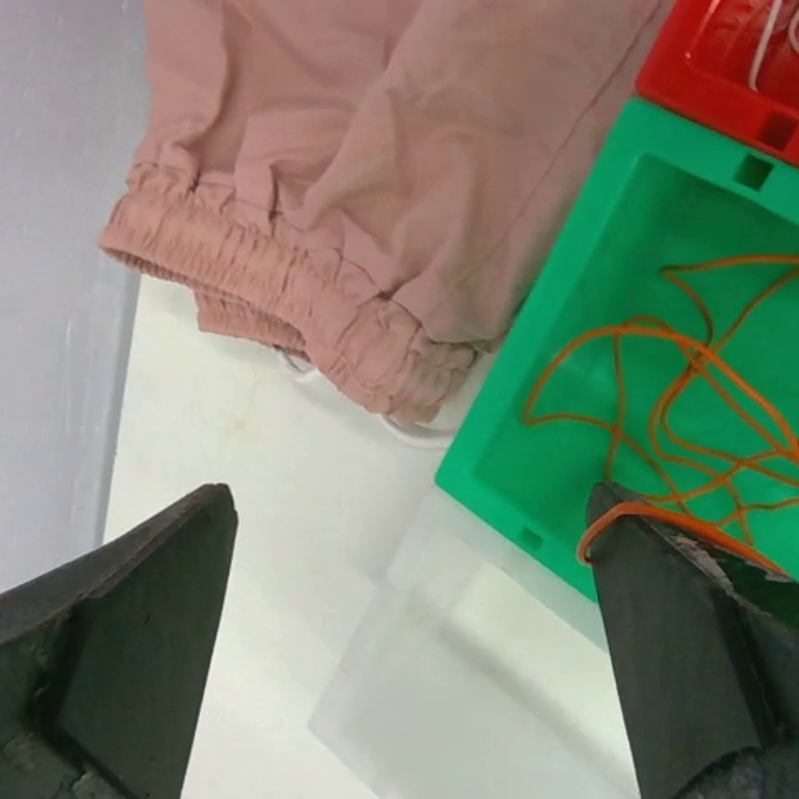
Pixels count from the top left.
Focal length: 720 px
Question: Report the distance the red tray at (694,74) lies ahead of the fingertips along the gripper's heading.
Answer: Approximately 8.0 centimeters.

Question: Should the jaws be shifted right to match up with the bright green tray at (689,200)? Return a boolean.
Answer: True

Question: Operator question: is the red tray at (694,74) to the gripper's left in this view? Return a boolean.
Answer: False

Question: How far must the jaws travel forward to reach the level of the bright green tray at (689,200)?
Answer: Approximately 10.9 centimeters.

